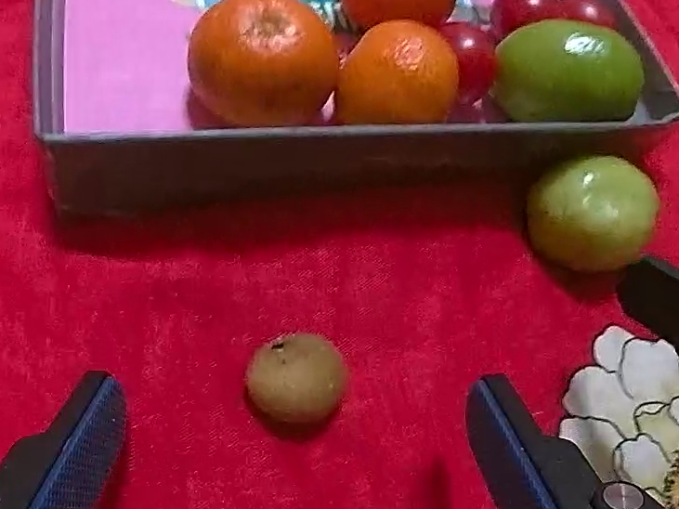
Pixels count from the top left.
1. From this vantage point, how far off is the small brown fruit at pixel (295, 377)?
About 12.9 cm.
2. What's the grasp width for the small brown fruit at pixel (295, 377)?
About 2.5 cm.
